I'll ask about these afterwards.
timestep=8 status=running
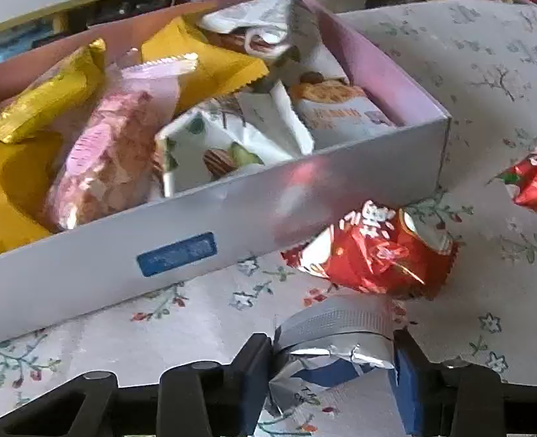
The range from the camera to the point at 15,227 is 186 mm.
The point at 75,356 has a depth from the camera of 185 mm.
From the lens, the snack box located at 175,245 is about 187 mm away.
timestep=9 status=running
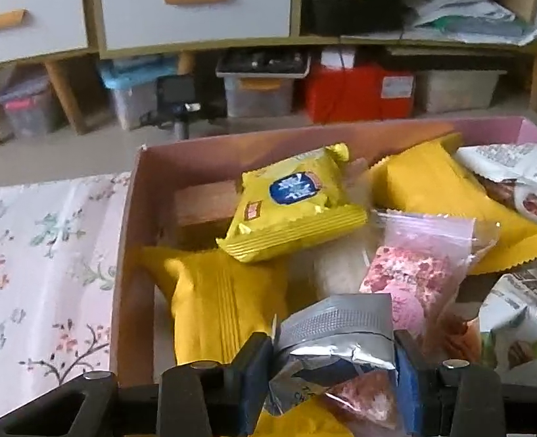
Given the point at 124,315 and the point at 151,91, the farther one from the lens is the point at 151,91.
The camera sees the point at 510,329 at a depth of 161 mm.
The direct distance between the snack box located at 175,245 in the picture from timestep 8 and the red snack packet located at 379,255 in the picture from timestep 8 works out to 77 mm.
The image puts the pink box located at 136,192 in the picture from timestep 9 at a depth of 243 mm.
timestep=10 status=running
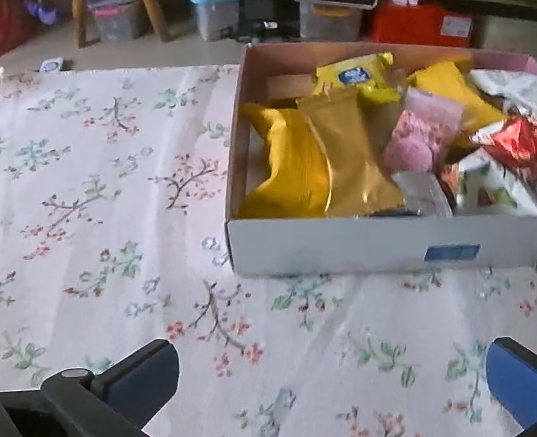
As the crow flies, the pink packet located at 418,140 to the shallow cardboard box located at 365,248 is 79 mm.
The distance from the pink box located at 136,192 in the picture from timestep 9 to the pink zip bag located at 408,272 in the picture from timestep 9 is 139 mm.
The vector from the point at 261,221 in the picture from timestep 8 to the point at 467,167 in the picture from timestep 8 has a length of 122 mm.
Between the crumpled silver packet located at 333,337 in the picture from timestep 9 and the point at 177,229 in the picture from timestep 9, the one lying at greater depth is the point at 177,229 in the picture from timestep 9.
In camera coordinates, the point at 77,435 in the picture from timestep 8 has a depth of 72 mm.
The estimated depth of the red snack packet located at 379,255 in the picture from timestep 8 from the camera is 166 mm.
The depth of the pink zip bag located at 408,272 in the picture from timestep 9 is 183 mm.
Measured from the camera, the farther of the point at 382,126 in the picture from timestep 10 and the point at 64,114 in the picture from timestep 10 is the point at 64,114 in the picture from timestep 10.
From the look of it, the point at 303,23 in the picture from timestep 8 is 263 mm from the camera.
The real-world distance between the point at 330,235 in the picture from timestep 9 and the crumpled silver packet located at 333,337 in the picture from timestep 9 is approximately 75 mm.
